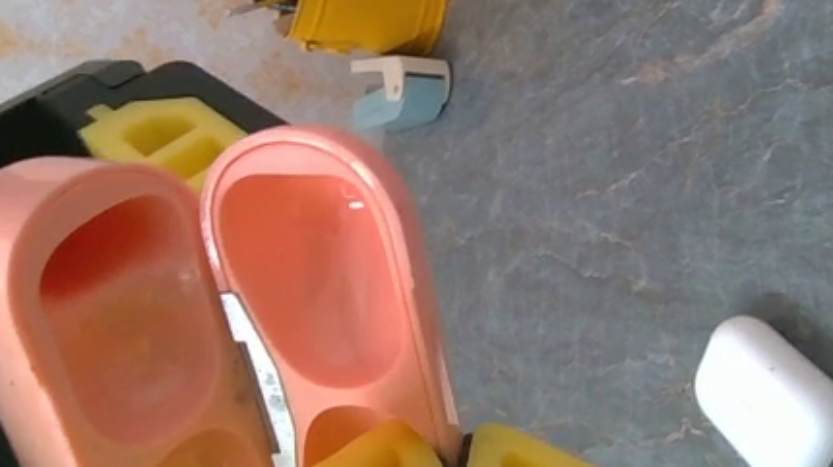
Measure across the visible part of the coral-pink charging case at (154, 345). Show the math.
Real size ≈ 4.8 cm
Opposite edges: (0, 415), (418, 227)
Size in the image = √((418 - 0)² + (415 - 227)²) = 458 px
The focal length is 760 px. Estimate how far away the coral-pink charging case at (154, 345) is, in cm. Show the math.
Distance from the camera = focal length × real size / size in the image = 760 × 4.8 / 458 = 8.0 cm
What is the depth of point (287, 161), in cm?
7.4
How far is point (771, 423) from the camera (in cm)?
25.9
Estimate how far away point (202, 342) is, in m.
0.085
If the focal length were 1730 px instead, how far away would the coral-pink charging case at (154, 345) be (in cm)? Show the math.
Distance from the camera = focal length × real size / size in the image = 1730 × 4.8 / 458 = 18.1 cm
